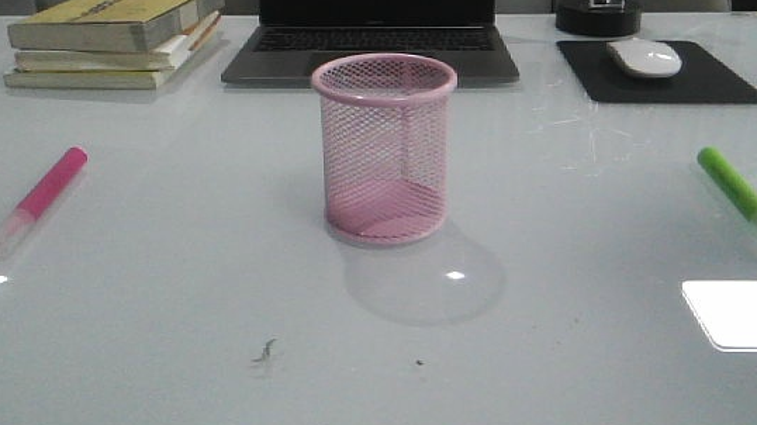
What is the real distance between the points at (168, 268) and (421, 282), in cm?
15.2
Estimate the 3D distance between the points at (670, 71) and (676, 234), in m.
0.290
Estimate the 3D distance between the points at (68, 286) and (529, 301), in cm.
26.3
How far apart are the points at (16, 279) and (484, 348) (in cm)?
27.3
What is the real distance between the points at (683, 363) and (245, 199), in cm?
30.1
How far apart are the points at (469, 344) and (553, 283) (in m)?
0.074
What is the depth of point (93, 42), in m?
0.686
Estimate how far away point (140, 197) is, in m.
0.497
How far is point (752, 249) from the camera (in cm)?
42.7
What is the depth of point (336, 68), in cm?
45.3
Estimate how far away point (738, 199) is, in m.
0.456
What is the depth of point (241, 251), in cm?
43.3
